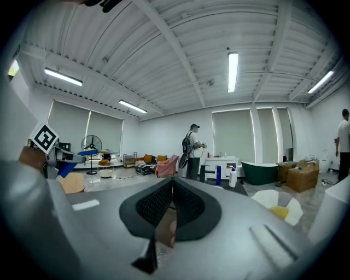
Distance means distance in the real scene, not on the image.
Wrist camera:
The distance separating the spot at [204, 141] and the spot at [218, 101] is roughly 150 centimeters.
Of the two, the spot at [218, 101] and the spot at [116, 121], the one nearest the camera is the spot at [218, 101].
The spot at [201, 89] sits 212 centimeters from the camera.
Measured from the camera, the spot at [204, 141] is 285 centimeters away.
Of the spot at [114, 162] and the spot at [247, 145], the one farther from the camera is the spot at [114, 162].
Measured in 3D, the distance from the spot at [247, 145] to the spot at [114, 162] is 523 centimeters.
